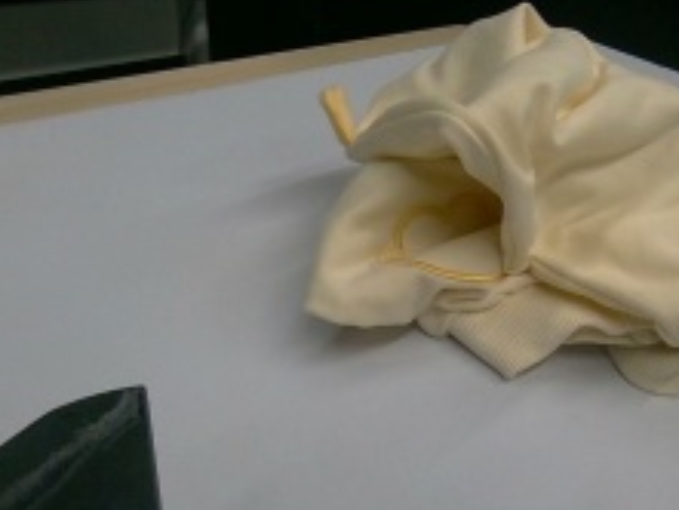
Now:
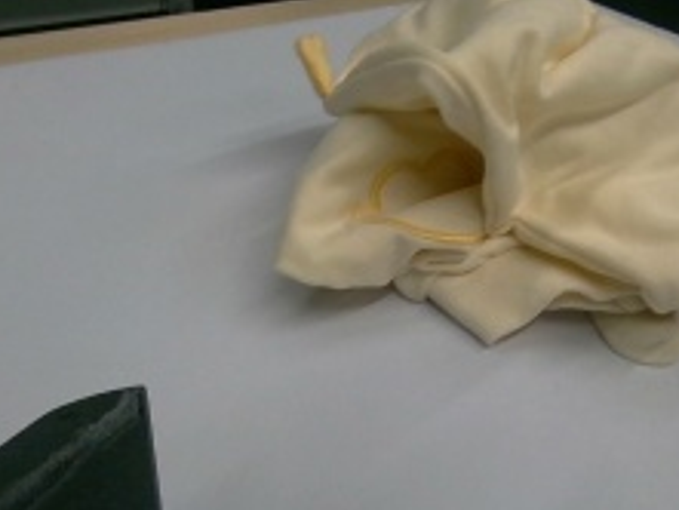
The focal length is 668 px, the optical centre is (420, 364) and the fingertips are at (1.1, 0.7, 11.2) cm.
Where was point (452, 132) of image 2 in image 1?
[472, 178]
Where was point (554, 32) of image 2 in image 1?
[566, 84]
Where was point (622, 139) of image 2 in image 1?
[632, 181]
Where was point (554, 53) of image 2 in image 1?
[566, 103]
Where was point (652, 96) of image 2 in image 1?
[660, 139]
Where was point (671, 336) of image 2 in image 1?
out of view
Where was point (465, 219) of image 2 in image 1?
[484, 259]
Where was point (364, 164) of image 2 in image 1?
[387, 208]
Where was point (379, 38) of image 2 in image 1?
[399, 89]
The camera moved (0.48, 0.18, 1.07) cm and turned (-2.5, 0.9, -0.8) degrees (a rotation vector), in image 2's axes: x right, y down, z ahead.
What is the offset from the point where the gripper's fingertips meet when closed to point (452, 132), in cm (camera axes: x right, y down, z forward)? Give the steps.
Same point in image 1: (472, 178)
Lens distortion: small
With the camera's turn undone = (472, 178) rotated by (2.5, -0.9, 0.8) degrees = (465, 147)
Parallax in y = 147 − 132 = 15 px
Pixels from centre = 147 − 364 = -217 px
Depth = (focal length × move down − pixels from centre × move ahead) ÷ parallax = (668 × 0.18 − (-217) × 1.07) ÷ 15 = (120.24 − (-232.19)) ÷ 15 = 352.43 ÷ 15 = 23.5 cm
Right of the camera = (x − centre x) × depth ÷ focal length = (452 − 420) × 23.5 ÷ 668 = 1.1 cm
Down from the camera = (y − centre y) × depth ÷ focal length = (132 − 364) × 23.5 ÷ 668 = -8.2 cm
Offset = (right, down, depth) − fingertips = (1.1, -8.2, 23.5) − (1.1, 0.7, 11.2) = (0.0, -8.9, 12.3) cm
Would the fingertips close on that exact spot? no
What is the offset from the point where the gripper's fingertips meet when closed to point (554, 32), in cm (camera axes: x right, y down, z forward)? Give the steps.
Same point in image 1: (566, 84)
Lens distortion: small
With the camera's turn undone = (566, 84) rotated by (2.5, -0.9, 0.8) degrees = (562, 52)
Parallax in y = 52 − 32 = 20 px
Pixels from centre = 52 − 364 = -312 px
Depth = (focal length × move down − pixels from centre × move ahead) ÷ parallax = (668 × 0.18 − (-312) × 1.07) ÷ 20 = (120.24 − (-333.84)) ÷ 20 = 454.08 ÷ 20 = 22.7 cm
Right of the camera = (x − centre x) × depth ÷ focal length = (554 − 420) × 22.7 ÷ 668 = 4.6 cm
Down from the camera = (y − centre y) × depth ÷ focal length = (32 − 364) × 22.7 ÷ 668 = -11.3 cm
Offset = (right, down, depth) − fingertips = (4.6, -11.3, 22.7) − (1.1, 0.7, 11.2) = (3.5, -12.0, 11.5) cm
Would the fingertips close on that exact spot? no
